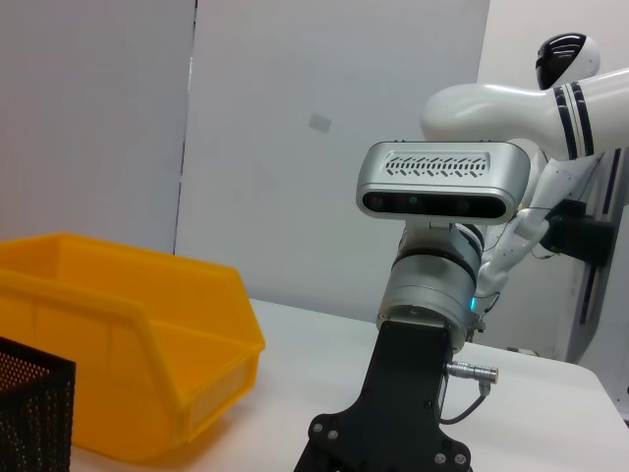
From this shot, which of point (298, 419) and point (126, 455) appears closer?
point (126, 455)

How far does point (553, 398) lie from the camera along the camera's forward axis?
65.2cm

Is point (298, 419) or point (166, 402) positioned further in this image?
point (298, 419)

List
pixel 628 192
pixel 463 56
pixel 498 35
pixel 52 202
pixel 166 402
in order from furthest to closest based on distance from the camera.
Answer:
1. pixel 498 35
2. pixel 628 192
3. pixel 463 56
4. pixel 52 202
5. pixel 166 402

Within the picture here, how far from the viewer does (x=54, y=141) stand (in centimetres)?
61.6

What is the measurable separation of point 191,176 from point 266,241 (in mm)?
151

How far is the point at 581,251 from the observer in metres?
2.005

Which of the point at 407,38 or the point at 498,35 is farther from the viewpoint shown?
the point at 498,35

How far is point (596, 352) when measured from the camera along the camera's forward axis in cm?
194.0

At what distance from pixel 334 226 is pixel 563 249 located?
1.428m

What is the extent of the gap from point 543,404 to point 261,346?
0.321 meters

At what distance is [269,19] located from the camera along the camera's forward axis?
84.9 cm

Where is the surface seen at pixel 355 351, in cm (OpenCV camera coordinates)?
(5.6, 13.5, 71.7)

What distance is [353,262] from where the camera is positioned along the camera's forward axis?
873 millimetres

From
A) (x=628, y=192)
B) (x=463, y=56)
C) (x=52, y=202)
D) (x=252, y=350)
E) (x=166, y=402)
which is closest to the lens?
(x=166, y=402)

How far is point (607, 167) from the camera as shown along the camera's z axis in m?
2.000

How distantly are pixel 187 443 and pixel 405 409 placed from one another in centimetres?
20.8

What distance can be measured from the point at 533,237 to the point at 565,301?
15.38 inches

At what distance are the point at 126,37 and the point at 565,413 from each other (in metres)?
0.638

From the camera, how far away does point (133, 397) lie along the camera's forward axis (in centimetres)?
40.5

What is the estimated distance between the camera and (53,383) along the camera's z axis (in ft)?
0.973

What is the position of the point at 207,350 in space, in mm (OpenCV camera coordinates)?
(-87, 97, 521)

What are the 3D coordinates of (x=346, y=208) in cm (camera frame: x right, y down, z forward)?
(5.5, -4.3, 86.5)
